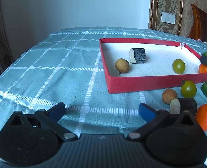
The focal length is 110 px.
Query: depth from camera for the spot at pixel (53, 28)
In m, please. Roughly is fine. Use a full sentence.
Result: The spot at pixel (53, 28) sits 0.69 metres from the camera.
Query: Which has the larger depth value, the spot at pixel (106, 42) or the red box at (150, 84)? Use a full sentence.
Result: Of the pair the spot at pixel (106, 42) and the red box at (150, 84), the one farther out is the spot at pixel (106, 42).
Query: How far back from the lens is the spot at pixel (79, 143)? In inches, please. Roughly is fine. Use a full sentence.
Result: The spot at pixel (79, 143) appears at a camera distance of 2 inches.
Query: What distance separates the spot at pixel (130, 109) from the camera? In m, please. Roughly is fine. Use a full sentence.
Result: The spot at pixel (130, 109) appears at a camera distance of 0.15 metres.
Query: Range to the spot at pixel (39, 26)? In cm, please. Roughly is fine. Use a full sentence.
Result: The spot at pixel (39, 26) sits 65 centimetres from the camera.
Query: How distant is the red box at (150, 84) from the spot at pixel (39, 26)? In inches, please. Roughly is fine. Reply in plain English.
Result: Straight-line distance, the spot at pixel (39, 26) to the red box at (150, 84): 34 inches.
